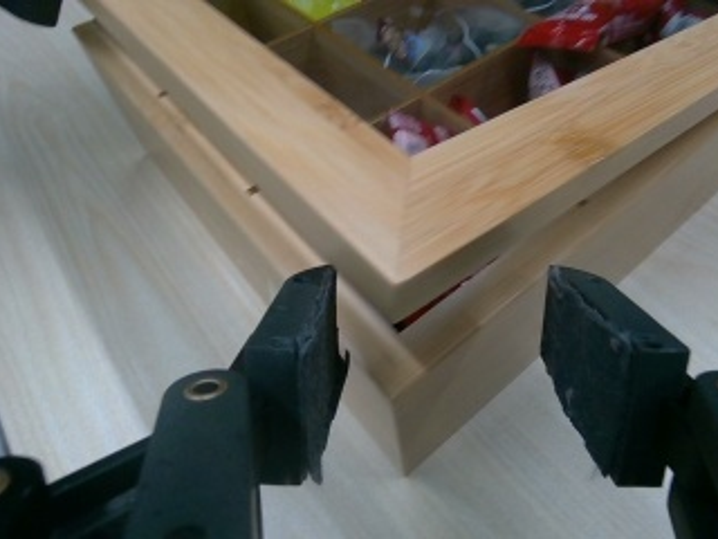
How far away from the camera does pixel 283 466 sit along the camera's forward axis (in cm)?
7.2

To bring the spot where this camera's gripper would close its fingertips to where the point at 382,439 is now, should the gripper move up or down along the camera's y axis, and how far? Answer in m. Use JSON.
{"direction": "down", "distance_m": 0.048}

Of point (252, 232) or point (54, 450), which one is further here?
point (54, 450)

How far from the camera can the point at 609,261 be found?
0.166 metres

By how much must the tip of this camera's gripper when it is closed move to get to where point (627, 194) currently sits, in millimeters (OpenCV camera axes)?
(57, -28, 19)

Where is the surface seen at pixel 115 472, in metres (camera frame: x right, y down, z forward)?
(-0.030, 0.026, 0.064)

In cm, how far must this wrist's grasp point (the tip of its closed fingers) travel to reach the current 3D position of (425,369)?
1.8

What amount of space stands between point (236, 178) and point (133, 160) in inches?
6.43

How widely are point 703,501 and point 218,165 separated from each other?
0.483 feet

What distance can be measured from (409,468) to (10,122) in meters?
0.322

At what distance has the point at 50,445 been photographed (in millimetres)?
192

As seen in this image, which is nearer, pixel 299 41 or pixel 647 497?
pixel 647 497

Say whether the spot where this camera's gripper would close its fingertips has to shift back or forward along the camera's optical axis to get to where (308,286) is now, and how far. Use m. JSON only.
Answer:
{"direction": "back", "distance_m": 0.025}

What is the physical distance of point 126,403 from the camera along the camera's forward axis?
7.81 inches

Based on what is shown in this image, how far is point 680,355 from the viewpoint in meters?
0.063

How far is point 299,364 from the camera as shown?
68mm

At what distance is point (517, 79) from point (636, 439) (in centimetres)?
16.6

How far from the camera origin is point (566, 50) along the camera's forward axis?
0.172m

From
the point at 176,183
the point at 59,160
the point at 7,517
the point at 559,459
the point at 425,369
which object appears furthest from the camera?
the point at 59,160

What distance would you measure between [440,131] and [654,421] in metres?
0.121

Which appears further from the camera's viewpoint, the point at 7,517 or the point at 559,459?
the point at 559,459

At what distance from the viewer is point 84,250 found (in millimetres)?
249

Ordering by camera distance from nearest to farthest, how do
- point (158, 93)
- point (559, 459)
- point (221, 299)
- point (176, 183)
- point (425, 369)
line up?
point (425, 369) < point (559, 459) < point (158, 93) < point (221, 299) < point (176, 183)

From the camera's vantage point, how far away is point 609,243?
150 mm

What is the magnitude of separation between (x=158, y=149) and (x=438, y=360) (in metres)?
0.169

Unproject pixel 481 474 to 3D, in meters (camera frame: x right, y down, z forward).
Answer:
(0.043, 0.071, 0.166)

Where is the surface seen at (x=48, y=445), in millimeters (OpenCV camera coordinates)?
(-116, 66, 192)
